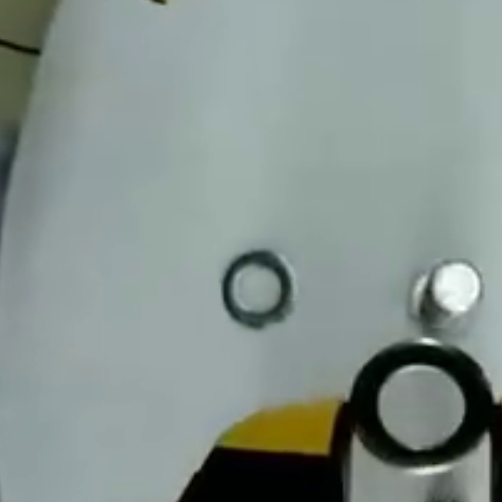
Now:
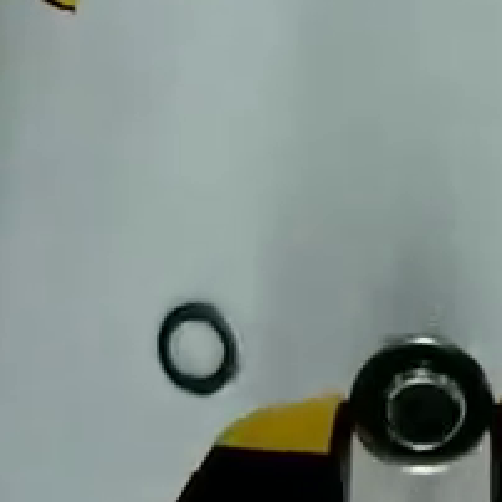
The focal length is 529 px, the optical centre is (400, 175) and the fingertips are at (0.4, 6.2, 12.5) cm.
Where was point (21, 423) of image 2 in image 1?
[76, 371]
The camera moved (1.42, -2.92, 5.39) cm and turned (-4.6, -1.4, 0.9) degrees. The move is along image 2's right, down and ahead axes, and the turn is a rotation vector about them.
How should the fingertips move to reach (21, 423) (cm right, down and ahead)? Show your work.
Same point in image 1: (76, 371)
Lens distortion: too large to triangulate
Depth ≈ 17.2 cm
Right of the camera ≈ -17.1 cm
Down from the camera ≈ 11.2 cm
Offset = (right, down, depth) - fingertips = (-17.1, 11.2, 17.2) - (0.4, 6.2, 12.5) = (-17.5, 5.0, 4.7) cm
If I closed now, would that point be between the fingertips? no
